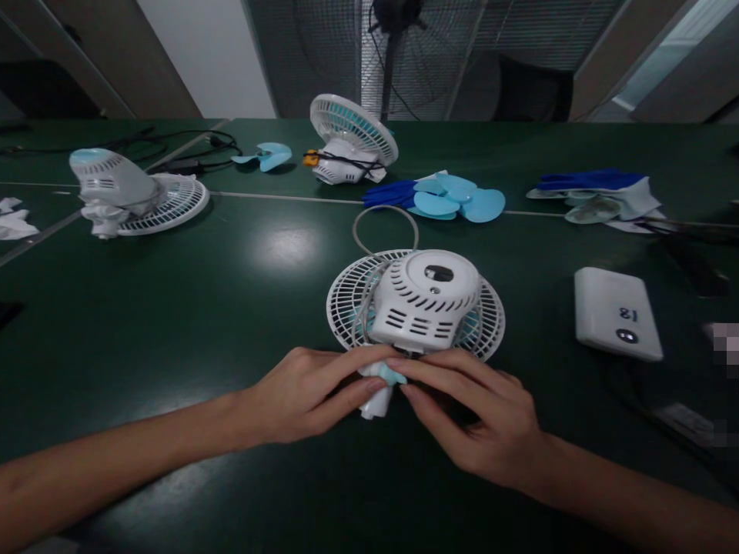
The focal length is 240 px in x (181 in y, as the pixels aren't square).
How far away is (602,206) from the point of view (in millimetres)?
470

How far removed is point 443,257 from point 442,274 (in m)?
0.020

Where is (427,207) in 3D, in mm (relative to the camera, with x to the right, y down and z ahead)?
(106, -173, 450)

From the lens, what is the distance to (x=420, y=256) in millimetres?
209

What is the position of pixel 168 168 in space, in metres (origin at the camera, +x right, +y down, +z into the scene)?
(-0.534, -0.384, 0.561)

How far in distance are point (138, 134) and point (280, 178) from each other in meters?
0.624

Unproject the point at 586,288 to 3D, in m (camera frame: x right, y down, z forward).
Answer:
(0.289, 0.018, 0.354)

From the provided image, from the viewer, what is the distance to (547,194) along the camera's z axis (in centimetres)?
53.7

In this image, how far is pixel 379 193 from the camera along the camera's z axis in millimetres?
501

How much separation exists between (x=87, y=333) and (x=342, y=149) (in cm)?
77.1

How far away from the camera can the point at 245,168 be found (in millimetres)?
579

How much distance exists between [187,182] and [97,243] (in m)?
0.234

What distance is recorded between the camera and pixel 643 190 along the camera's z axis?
46.1cm

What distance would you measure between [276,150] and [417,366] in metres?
0.742

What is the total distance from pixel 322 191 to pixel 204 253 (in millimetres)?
326

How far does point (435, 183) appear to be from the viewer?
1.535 feet

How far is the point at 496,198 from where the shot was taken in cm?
47.6

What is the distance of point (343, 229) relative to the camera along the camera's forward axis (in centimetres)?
49.5
